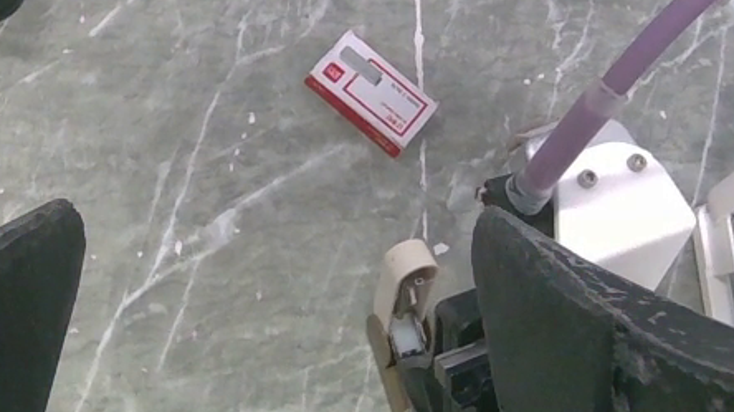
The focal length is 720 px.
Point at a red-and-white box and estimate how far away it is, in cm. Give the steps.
Location: (376, 98)
Edge pixels: (325, 55), (418, 133)
Size in the image = √((418 − 325)² + (133 − 55)²) = 121 px
True size ≈ 6.8 cm
Distance from the camera = focal length × true size / size in the image = 720 × 6.8 / 121 = 40.5 cm
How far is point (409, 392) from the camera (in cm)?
33.5
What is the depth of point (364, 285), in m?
0.388
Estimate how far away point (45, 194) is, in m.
0.373
